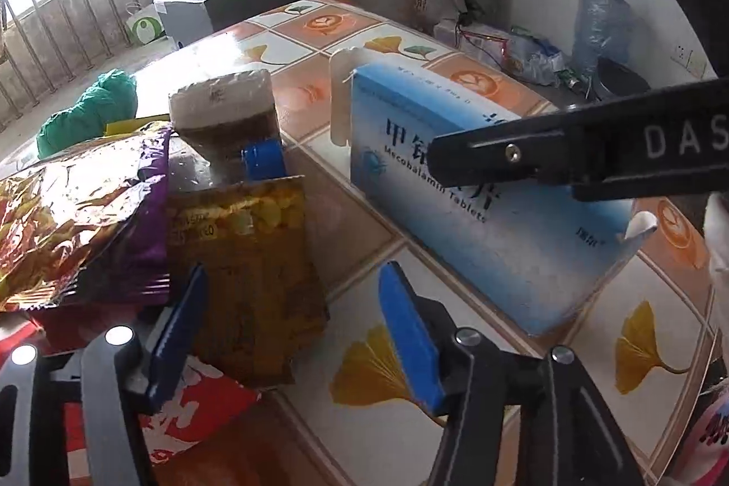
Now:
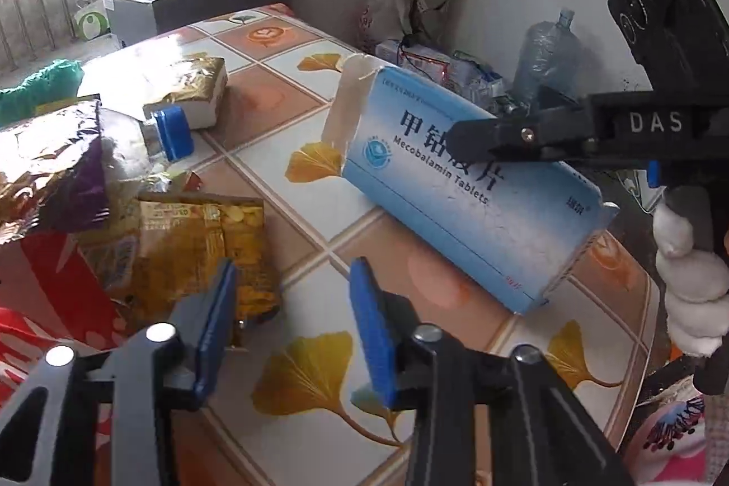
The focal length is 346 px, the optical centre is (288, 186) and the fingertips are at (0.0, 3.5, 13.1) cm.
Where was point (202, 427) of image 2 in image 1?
[277, 418]
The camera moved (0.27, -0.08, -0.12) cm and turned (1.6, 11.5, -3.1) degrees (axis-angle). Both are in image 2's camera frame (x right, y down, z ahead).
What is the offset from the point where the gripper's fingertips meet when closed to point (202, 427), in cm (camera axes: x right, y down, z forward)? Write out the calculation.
Match in image 1: (277, 418)
Lens distortion: too large to triangulate
Estimated depth ≈ 11.4 cm
Right of the camera ≈ -3.6 cm
Down from the camera ≈ 10.0 cm
Offset = (right, down, depth) − fingertips = (-3.6, 10.0, 11.4) − (0.0, 3.5, 13.1) = (-3.6, 6.5, -1.7) cm
Would the fingertips close on that exact spot? no
